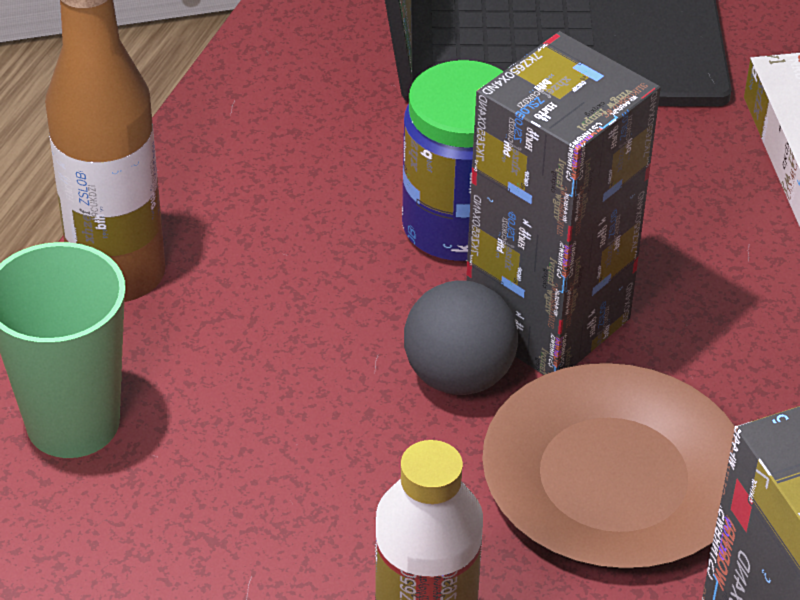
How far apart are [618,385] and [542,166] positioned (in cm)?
15.8

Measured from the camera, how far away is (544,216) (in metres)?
1.177

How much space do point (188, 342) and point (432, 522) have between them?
289 mm

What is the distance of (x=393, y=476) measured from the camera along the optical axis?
1204 millimetres

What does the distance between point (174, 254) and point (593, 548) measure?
1.126 feet

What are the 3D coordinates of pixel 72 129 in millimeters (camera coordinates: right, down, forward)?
(-185, -97, 1201)

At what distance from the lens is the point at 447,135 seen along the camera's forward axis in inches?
49.33

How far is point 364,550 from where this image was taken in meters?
1.167

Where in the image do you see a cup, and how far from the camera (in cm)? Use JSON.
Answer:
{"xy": [70, 368], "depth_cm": 114.6}

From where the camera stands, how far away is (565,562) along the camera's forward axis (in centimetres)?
116.3

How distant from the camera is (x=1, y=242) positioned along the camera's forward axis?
8.198 feet

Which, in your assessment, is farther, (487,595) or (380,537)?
(487,595)

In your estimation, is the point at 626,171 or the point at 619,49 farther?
the point at 619,49

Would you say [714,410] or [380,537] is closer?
[380,537]

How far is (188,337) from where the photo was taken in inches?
50.33

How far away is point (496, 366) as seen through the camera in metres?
1.214

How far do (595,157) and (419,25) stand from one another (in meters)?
0.360

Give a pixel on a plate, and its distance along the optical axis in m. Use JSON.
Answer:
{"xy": [610, 464], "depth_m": 1.208}

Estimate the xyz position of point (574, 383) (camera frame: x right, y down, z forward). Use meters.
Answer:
(0.102, 0.049, 1.239)
